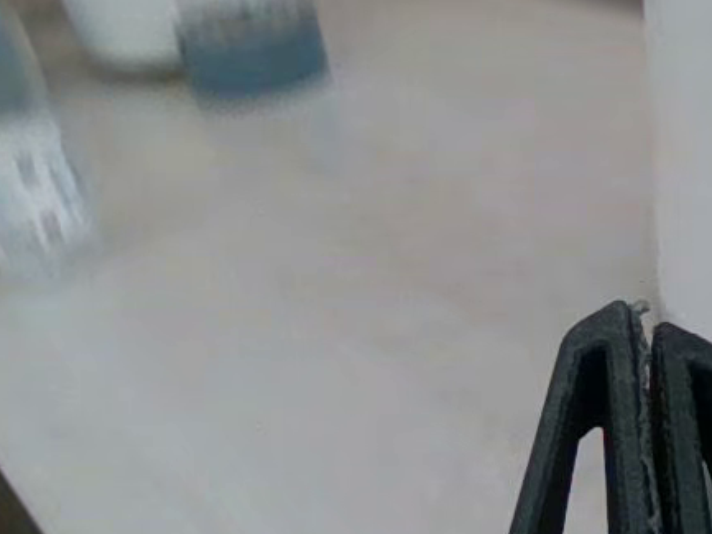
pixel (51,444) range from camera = 59.2 centimeters.
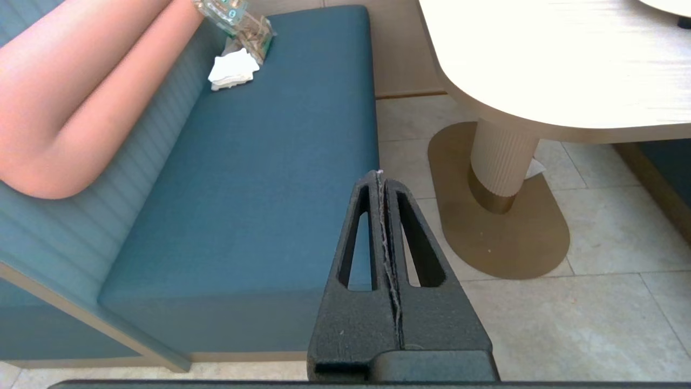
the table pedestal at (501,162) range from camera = 102.9 centimeters.
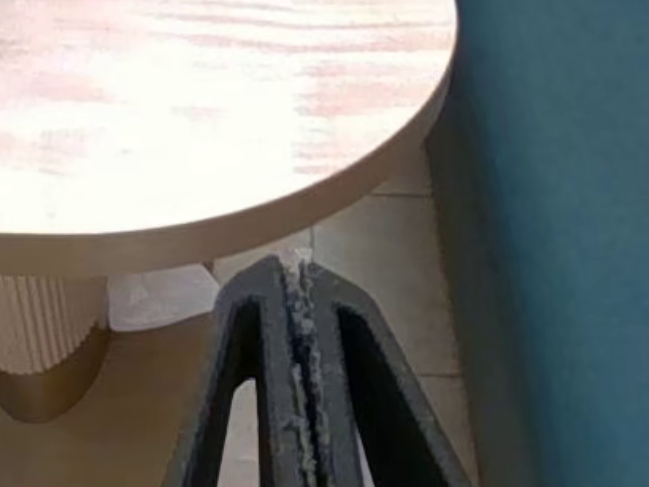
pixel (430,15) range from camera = 43.5 centimeters.
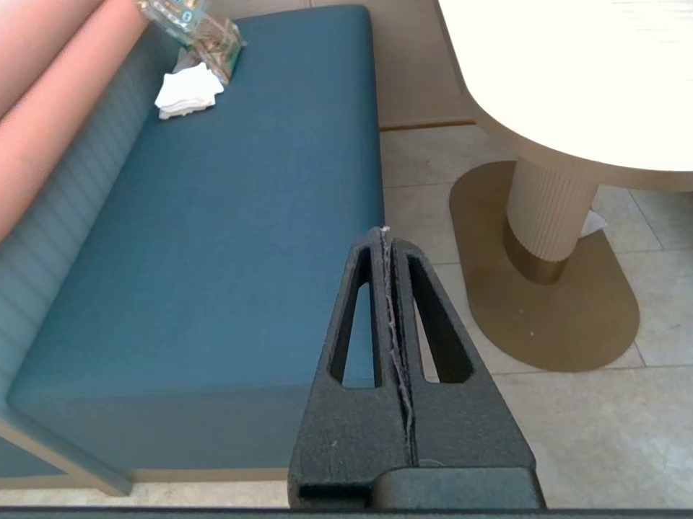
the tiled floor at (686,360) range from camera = 102.4 centimeters.
